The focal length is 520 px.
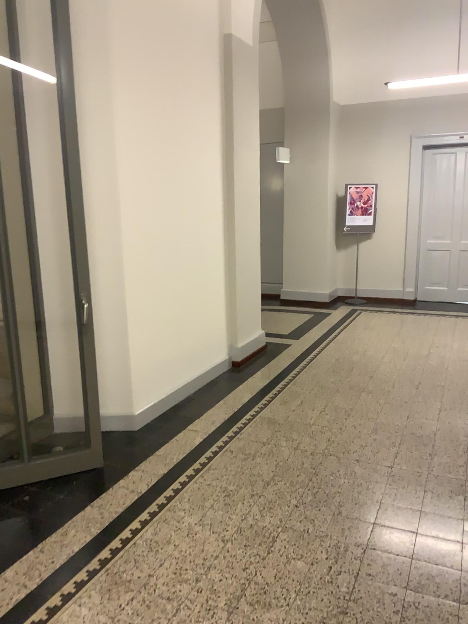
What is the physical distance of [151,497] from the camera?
2771mm

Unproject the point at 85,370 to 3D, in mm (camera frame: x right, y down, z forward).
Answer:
(-848, 375, 3004)

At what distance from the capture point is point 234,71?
15.5 ft

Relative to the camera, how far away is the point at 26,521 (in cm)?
258

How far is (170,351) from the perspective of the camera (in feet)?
13.4

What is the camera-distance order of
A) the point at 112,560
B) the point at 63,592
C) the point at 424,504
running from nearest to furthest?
the point at 63,592
the point at 112,560
the point at 424,504

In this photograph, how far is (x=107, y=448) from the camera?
132 inches

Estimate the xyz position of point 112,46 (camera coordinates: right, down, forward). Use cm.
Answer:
(-75, -161, 325)

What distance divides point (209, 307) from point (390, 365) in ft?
5.81

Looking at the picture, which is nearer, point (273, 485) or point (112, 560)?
point (112, 560)

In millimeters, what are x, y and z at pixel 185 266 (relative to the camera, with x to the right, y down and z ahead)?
(-388, -320, 4246)

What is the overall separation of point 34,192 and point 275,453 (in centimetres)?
208

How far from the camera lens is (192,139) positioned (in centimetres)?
421

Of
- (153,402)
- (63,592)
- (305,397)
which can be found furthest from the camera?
(305,397)

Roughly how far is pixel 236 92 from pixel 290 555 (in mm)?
3922

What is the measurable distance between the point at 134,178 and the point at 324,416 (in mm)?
2136

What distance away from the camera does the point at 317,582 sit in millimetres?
2152

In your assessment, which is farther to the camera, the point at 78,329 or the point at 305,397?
the point at 305,397

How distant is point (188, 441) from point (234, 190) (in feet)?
8.08

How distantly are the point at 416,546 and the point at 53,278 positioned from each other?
2.42 metres

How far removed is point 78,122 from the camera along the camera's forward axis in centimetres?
324

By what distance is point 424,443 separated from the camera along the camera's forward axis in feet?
10.9

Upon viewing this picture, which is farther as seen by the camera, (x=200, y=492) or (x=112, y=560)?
(x=200, y=492)
